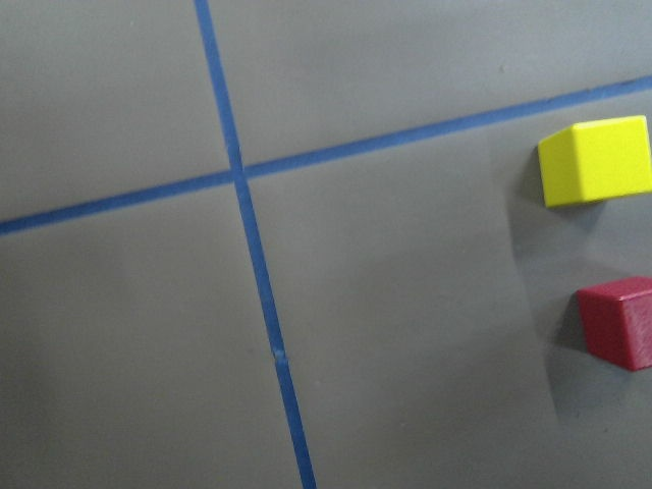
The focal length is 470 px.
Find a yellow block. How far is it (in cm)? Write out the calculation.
Position in the image: (596, 160)
Endpoints: (590, 121), (600, 200)
Apparent size = √((600 − 590)² + (200 − 121)²) = 80 px
Physical size ≈ 5.1 cm
Depth = focal length × physical size / apparent size = 470 × 5.1 / 80 = 30.0 cm
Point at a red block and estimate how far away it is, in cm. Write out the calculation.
Position in the image: (614, 308)
Endpoints: (614, 281), (614, 363)
Apparent size = 363 − 281 = 82 px
Physical size ≈ 5.8 cm
Depth = focal length × physical size / apparent size = 470 × 5.8 / 82 = 33.2 cm
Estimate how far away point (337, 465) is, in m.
0.35
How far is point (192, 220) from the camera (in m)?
0.34
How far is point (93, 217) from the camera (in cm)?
34.3
